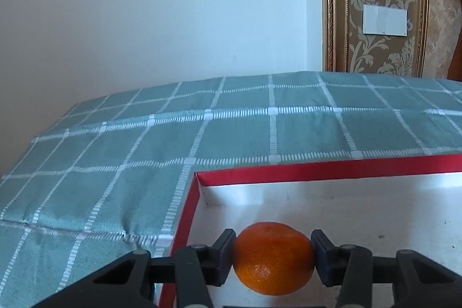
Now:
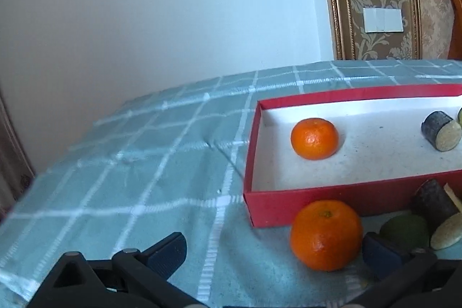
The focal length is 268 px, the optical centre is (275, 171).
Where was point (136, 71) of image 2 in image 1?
[91, 65]
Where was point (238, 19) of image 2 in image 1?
[211, 7]
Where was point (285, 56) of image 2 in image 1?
[265, 54]
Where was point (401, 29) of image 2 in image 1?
[404, 33]
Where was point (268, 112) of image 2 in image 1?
[212, 189]
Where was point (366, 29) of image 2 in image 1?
[364, 30]
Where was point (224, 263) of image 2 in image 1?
out of view
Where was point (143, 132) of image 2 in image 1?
[67, 177]
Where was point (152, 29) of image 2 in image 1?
[111, 17]
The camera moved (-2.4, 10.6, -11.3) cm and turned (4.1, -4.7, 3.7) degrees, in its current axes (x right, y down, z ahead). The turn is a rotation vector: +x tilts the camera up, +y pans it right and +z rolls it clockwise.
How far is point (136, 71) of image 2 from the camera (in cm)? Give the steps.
Same point in image 1: (91, 65)
Lens distortion: too large to triangulate
Depth by eye ≈ 73.8 cm
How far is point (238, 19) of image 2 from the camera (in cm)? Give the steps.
Same point in image 1: (211, 7)
Lens distortion: too large to triangulate
Depth by eye ≈ 74.7 cm
